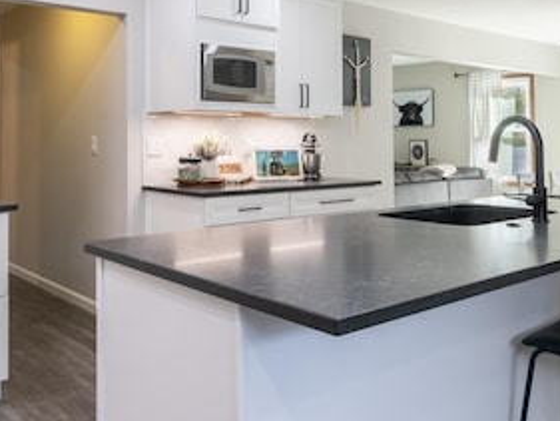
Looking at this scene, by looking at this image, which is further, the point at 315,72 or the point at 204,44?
the point at 315,72

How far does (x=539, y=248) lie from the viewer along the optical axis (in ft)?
5.96

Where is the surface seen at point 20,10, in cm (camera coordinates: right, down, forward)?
(-225, -173, 486)

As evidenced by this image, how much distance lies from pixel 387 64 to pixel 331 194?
2.11 metres

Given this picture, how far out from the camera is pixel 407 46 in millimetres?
6113

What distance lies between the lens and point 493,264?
5.16ft

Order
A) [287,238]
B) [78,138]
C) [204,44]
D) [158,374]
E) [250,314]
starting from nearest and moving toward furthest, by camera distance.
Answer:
1. [250,314]
2. [158,374]
3. [287,238]
4. [204,44]
5. [78,138]

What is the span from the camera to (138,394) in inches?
62.8

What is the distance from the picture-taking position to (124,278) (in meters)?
1.62

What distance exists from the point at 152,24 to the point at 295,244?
101 inches

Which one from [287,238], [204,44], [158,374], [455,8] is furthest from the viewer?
[455,8]

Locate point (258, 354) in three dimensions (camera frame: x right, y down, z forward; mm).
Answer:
(-54, 287, 1319)

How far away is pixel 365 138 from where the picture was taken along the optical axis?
5.67 metres

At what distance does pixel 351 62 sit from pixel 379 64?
45 cm

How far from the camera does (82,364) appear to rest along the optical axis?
3.36 meters

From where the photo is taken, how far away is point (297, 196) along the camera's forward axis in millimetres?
4072

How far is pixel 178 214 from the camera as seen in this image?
3.70 metres

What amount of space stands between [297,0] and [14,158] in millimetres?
2860

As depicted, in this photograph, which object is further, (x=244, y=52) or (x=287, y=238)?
(x=244, y=52)

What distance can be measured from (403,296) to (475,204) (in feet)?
5.51

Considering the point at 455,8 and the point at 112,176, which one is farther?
the point at 455,8

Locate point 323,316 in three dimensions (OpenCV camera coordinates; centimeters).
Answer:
(7, 17, 108)

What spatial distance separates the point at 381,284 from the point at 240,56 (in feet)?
9.18
